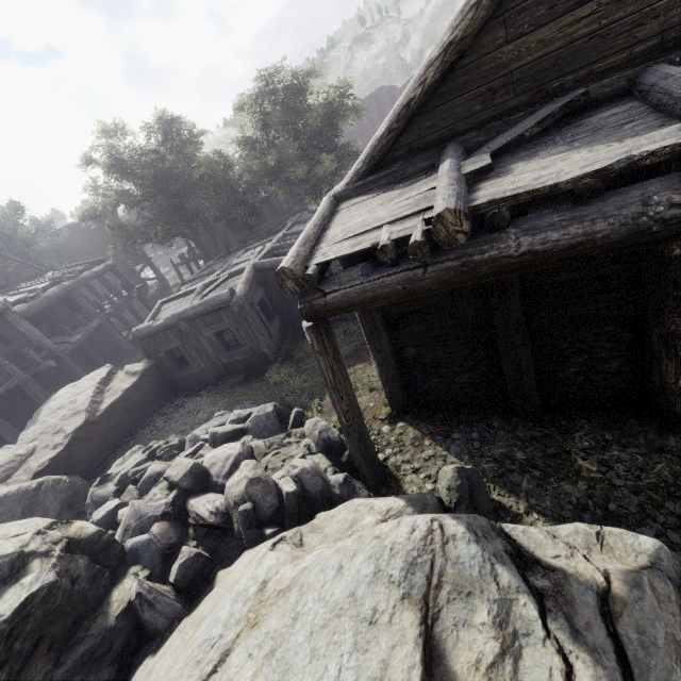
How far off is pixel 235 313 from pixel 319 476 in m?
7.10

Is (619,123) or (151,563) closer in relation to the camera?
(619,123)

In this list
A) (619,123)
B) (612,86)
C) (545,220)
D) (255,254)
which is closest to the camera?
(545,220)

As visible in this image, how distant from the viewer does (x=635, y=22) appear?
3865 millimetres

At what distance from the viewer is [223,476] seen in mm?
6629

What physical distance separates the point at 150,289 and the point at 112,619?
138 ft

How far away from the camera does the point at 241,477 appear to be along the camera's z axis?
6.16 m

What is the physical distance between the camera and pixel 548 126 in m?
4.39

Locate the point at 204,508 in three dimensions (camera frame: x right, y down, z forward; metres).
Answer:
(-2.37, 2.92, 5.94)

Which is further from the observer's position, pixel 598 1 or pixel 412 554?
pixel 598 1

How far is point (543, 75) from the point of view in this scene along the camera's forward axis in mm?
4371

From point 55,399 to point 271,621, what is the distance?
508 inches

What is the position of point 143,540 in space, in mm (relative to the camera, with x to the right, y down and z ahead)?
(-3385, 3422, 5840)

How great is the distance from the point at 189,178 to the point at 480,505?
25.9 m

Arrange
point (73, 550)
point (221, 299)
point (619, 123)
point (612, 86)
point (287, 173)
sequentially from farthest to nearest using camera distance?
point (287, 173) > point (221, 299) > point (73, 550) > point (612, 86) > point (619, 123)

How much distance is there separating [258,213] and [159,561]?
36.4 metres

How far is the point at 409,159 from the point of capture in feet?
17.8

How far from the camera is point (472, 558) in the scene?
348 centimetres

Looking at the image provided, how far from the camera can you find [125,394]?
38.0 feet

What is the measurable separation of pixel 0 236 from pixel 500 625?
39.1m

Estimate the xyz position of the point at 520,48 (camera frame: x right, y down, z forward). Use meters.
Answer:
(2.26, -3.67, 4.27)

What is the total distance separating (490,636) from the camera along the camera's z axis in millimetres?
3033
